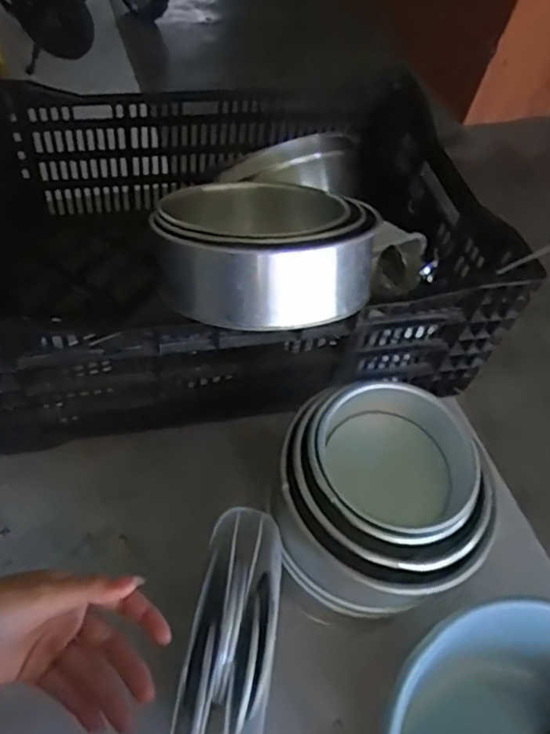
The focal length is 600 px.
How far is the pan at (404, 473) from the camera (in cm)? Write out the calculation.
Endpoints: (310, 461), (480, 461)
Physical size ≈ 15.2 cm
Apparent size = 480 - 310 = 170 px
Depth = focal length * physical size / apparent size = 600 * 15.2 / 170 = 53.6 cm
